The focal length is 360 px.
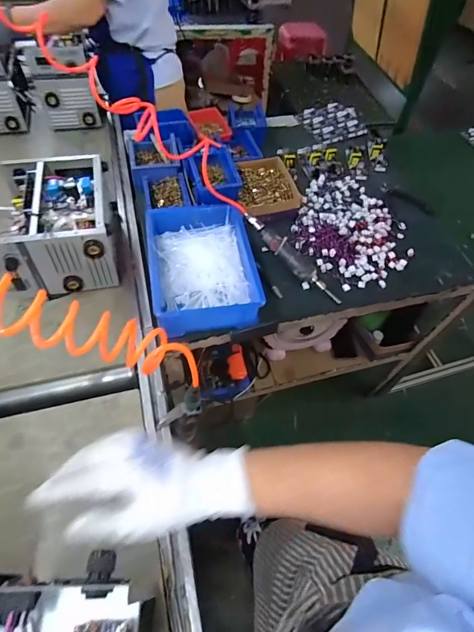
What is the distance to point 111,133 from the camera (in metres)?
1.187

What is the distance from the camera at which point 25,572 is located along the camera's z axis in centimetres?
51.0

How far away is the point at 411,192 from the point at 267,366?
0.650 metres

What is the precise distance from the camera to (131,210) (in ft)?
3.177

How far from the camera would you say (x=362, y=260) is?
0.840 meters

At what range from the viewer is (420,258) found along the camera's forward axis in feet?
2.786

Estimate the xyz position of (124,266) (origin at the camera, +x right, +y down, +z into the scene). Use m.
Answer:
(-0.261, -0.114, 0.848)

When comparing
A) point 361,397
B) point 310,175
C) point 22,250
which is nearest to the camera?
point 22,250

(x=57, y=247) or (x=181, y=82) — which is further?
(x=181, y=82)

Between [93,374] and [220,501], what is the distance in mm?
461

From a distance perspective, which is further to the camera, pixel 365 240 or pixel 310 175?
pixel 310 175

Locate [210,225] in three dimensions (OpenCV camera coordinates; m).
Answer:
(-0.060, -0.209, 0.843)

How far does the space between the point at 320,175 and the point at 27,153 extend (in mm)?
913

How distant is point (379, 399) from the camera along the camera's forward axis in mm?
1449

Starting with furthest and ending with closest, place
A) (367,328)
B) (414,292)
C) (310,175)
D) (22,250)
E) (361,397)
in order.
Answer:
1. (361,397)
2. (367,328)
3. (310,175)
4. (414,292)
5. (22,250)

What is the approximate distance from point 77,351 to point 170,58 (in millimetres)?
1125

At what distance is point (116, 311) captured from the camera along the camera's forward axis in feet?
2.499

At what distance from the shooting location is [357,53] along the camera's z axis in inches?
89.78

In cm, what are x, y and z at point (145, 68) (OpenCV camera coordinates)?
(-28.8, -78.4, 114.8)

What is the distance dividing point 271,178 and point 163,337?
2.038 feet

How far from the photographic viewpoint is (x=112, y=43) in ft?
3.624

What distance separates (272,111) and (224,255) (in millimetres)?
2144
